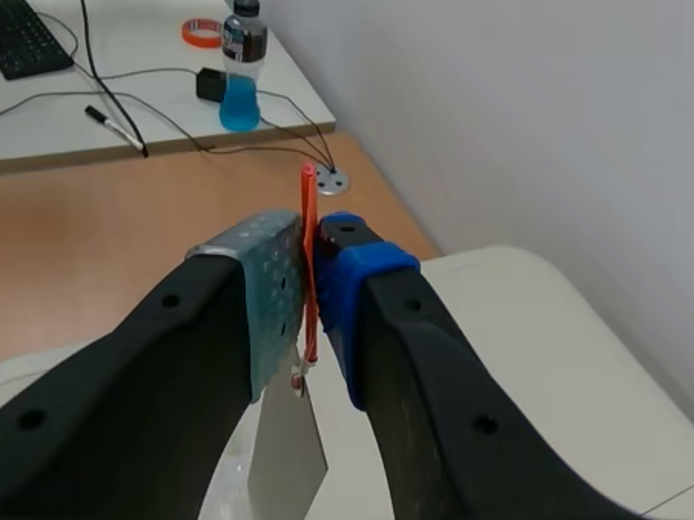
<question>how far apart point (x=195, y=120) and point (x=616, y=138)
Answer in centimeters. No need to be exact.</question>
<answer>69</answer>
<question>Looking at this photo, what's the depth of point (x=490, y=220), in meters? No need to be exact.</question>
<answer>0.81</answer>
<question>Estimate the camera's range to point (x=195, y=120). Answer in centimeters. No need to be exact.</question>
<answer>102</answer>
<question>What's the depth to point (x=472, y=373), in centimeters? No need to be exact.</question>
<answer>7</answer>
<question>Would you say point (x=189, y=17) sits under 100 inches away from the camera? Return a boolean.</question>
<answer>true</answer>
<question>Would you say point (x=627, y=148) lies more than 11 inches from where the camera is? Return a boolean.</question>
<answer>true</answer>
